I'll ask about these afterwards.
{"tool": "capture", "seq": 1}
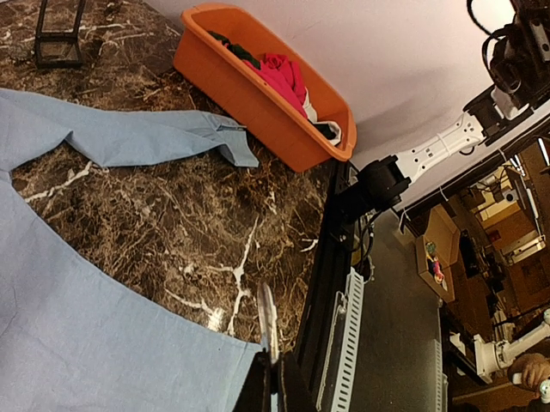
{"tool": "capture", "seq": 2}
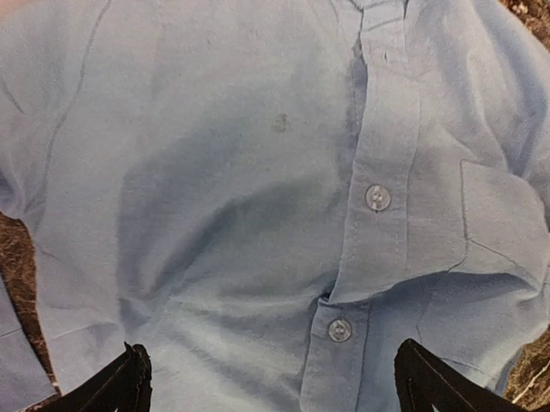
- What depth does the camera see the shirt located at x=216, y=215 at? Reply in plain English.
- Roughly 5.9 inches.
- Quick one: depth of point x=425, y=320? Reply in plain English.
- Looks like 5.3 inches.
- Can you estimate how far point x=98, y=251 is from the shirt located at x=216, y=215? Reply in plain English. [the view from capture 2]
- approx 3.1 inches
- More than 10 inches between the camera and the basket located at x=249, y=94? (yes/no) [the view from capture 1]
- Yes
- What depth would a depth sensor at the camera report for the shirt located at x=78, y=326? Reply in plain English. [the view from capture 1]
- The camera is 8.0 inches from the shirt located at x=78, y=326.
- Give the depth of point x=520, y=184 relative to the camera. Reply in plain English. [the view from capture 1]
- Point x=520, y=184 sits about 24.9 inches away.
